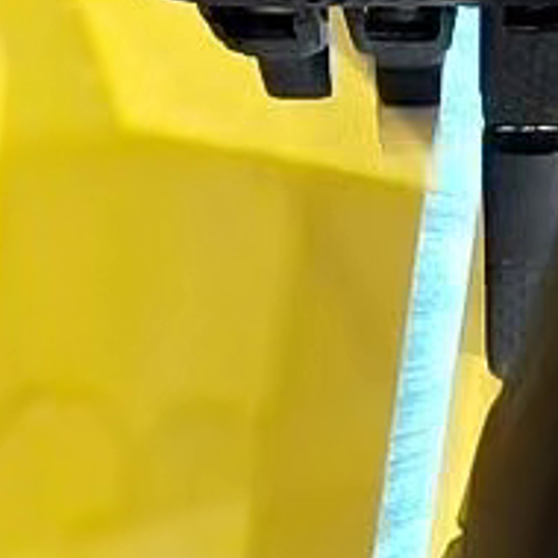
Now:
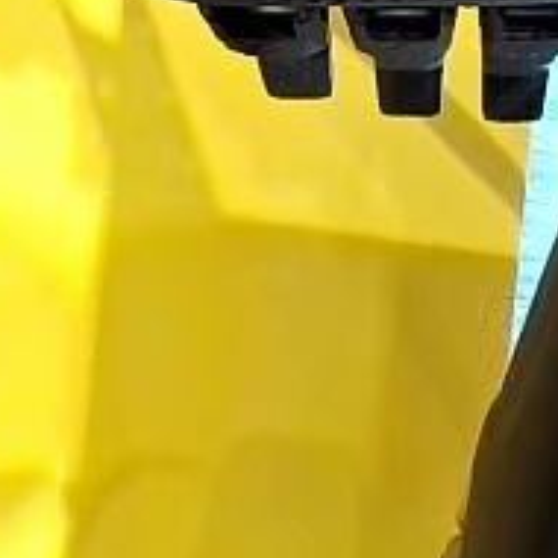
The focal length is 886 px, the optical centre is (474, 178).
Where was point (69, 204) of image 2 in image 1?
out of view
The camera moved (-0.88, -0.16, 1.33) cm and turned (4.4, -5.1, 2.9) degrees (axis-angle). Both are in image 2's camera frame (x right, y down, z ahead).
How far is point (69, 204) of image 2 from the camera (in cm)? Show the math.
In image 1: out of view, so can't triangulate
Depth ≈ 40.3 cm
